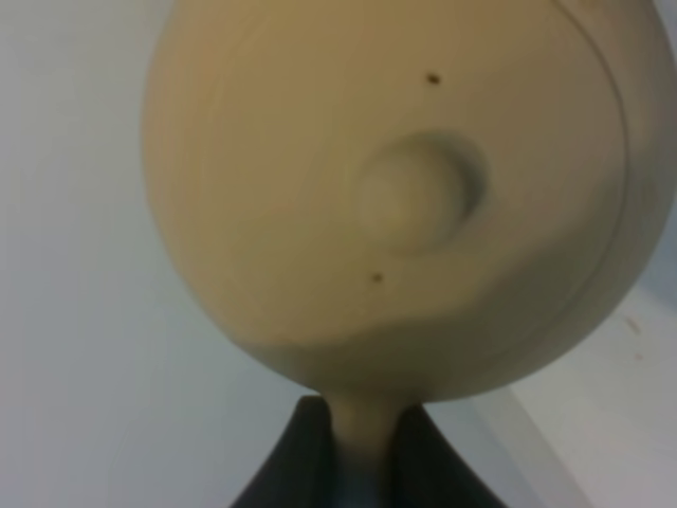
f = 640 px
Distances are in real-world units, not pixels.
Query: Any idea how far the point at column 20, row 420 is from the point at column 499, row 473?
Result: 27.5 centimeters
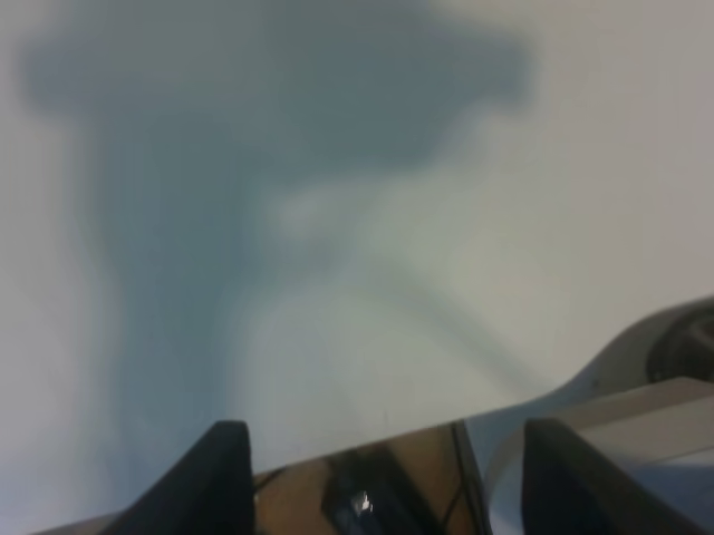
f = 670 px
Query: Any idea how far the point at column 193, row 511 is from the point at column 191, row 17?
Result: 20.4 centimeters
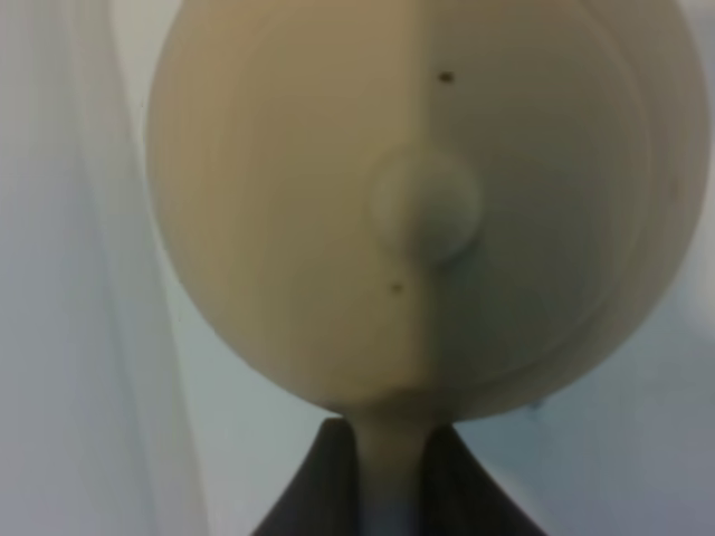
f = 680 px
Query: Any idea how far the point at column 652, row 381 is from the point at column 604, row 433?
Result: 2.2 centimeters
